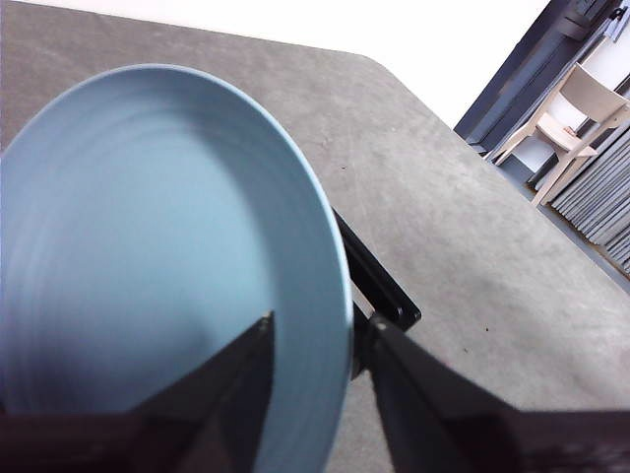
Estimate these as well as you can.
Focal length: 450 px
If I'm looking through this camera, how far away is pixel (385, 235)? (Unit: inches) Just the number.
19
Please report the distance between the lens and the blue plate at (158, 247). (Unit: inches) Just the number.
7
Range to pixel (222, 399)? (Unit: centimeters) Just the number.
8
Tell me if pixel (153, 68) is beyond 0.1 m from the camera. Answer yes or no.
yes
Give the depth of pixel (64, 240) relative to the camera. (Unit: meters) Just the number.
0.18
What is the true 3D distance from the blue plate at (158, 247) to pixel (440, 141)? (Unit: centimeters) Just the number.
66
